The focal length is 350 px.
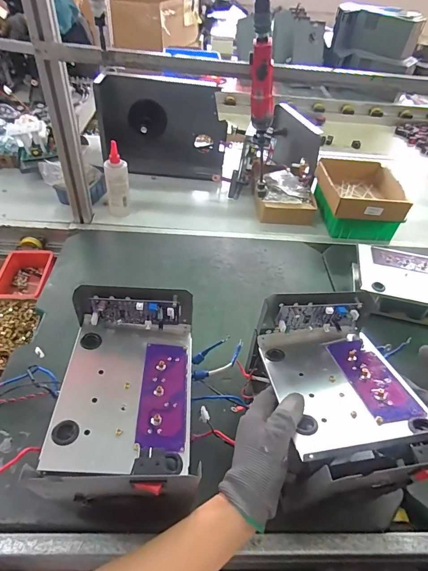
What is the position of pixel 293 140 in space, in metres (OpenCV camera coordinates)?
(0.240, -0.440, 1.071)

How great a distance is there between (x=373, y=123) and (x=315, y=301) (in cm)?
153.7

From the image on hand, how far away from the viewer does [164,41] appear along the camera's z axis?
2069mm

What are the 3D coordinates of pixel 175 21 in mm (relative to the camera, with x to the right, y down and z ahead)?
(-223, -1535, 2048)

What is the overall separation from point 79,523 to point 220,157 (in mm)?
939

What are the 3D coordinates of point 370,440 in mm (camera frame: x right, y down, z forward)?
(153, 151, 343)

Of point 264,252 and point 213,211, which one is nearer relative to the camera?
point 264,252

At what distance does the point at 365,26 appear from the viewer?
1.702 m

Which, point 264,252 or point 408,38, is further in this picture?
point 408,38

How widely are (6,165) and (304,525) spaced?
1134 millimetres

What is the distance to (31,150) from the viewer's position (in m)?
0.945

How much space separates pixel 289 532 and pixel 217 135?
0.960 metres

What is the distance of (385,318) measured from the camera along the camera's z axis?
71.0cm

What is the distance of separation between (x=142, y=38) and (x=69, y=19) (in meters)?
0.694

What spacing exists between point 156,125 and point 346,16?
4.216 feet

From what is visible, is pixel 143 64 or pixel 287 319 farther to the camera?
pixel 143 64

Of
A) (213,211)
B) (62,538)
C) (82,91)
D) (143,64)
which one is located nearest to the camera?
(62,538)

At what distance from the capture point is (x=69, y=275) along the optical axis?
705 millimetres

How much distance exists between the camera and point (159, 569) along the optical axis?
31.1 centimetres

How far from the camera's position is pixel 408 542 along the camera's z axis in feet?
1.441

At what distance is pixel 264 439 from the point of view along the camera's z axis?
0.350 m

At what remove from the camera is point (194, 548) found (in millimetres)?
322

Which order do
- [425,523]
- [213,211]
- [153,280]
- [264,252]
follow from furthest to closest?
[213,211], [264,252], [153,280], [425,523]
